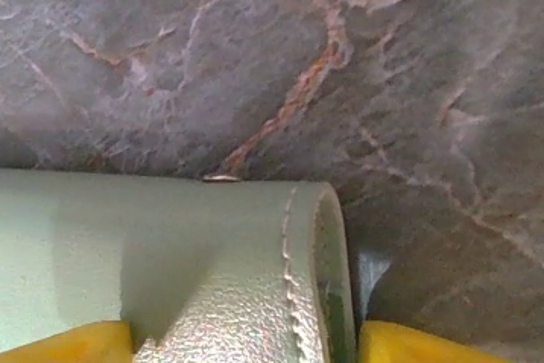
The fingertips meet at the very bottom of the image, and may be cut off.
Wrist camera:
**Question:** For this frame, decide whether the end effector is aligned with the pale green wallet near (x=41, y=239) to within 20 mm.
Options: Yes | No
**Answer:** No

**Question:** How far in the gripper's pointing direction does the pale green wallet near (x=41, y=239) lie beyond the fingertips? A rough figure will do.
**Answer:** 13 mm

